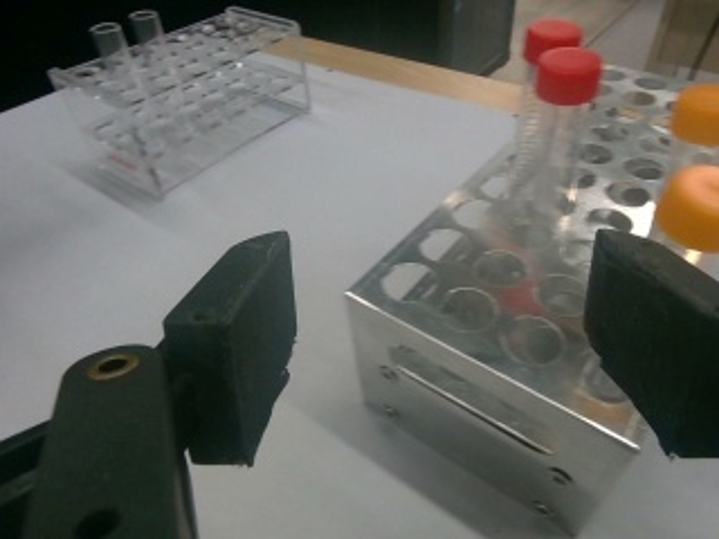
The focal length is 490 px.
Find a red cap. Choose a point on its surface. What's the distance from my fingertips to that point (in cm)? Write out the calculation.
Where the fingertips would meet: at (444, 297), depth ≈ 11.2 cm
Red cap: at (569, 66), depth ≈ 15.5 cm
Forward = object depth − fingertip depth = 15.5 − 11.2 = 4.3 cm
Right of the fingertips ≈ 4.3 cm
Down from the fingertips ≈ -7.1 cm
Straight-line distance = √(forward² + right² + down²) = √(4.3² + 4.3² + (-7.1)²) = 9.3 cm
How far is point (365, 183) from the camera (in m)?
0.346
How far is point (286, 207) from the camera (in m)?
0.327
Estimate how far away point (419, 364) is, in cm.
17.5
